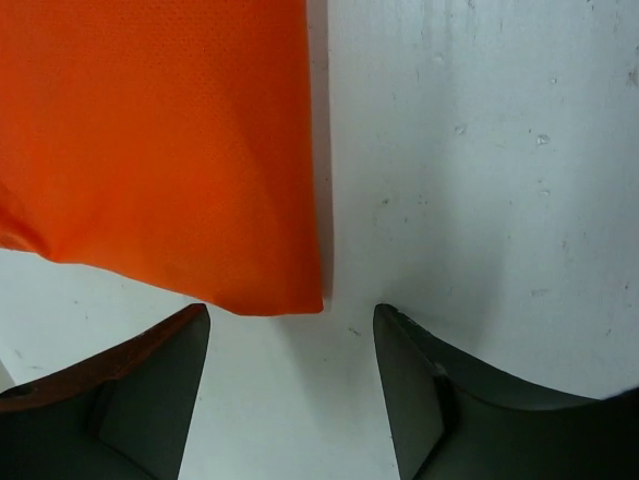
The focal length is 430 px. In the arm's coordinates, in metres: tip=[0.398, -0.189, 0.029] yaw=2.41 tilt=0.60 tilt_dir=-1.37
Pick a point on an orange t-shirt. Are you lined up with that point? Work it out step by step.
Orange t-shirt: pixel (137, 130)
Where the gripper would land, going straight down: (295, 309)
Offset right in the picture ≈ -0.061 m
Offset up in the picture ≈ 0.056 m
Picture right, in the arm's axes = (cos(yaw), sin(yaw)) = (cos(2.41), sin(2.41)) = (-0.744, 0.668)
Picture up, in the arm's axes = (-sin(yaw), cos(yaw)) = (-0.668, -0.744)
Move = offset right × picture right + offset up × picture up = -0.061 × (-0.744, 0.668) + 0.056 × (-0.668, -0.744) = (0.008, -0.082) m
New position = tip + move = (0.398, -0.189) + (0.008, -0.082) = (0.406, -0.271) m
Distance to move = √(0.008² + (-0.082)²) = 0.082 m
Lined up (within 0.02 m)? 0.082 ≥ 0.02, so no
